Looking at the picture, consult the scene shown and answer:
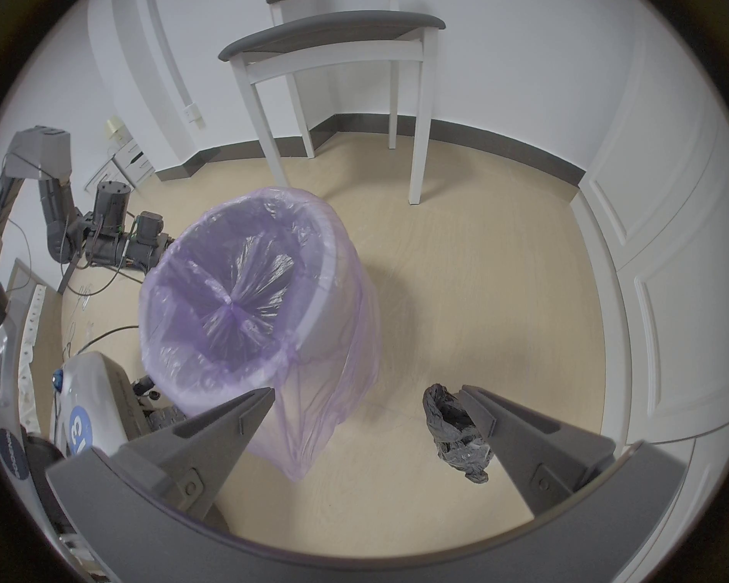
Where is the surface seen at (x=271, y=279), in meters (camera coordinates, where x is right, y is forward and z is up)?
(-0.128, 0.258, 0.016)

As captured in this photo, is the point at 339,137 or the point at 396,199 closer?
the point at 396,199

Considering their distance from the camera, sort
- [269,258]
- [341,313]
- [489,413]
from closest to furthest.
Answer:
[489,413] < [341,313] < [269,258]

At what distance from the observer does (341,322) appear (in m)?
0.145

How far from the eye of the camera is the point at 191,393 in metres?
0.105

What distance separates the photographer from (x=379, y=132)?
76.3 cm

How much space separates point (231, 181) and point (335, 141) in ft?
1.609

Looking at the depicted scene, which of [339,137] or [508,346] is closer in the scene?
[508,346]

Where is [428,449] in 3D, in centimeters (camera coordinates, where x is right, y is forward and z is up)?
(10.5, 26.4, -25.7)

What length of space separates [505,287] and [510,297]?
0.027m

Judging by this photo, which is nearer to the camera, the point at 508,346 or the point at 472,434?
the point at 472,434

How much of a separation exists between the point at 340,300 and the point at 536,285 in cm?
47.8

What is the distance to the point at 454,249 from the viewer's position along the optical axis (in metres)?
0.436

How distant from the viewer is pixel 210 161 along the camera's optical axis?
85.7cm

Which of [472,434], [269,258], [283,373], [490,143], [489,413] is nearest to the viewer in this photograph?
[489,413]

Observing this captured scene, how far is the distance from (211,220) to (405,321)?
347mm

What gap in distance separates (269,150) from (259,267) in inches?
11.70

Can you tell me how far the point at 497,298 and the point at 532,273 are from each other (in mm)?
137

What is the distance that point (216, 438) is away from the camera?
47mm

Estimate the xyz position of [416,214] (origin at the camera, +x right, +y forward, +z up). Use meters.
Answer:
(0.136, 0.495, 0.202)

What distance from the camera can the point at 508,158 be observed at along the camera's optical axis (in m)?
0.636

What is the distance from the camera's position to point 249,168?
0.728 m

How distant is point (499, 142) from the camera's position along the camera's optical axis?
59.9 cm
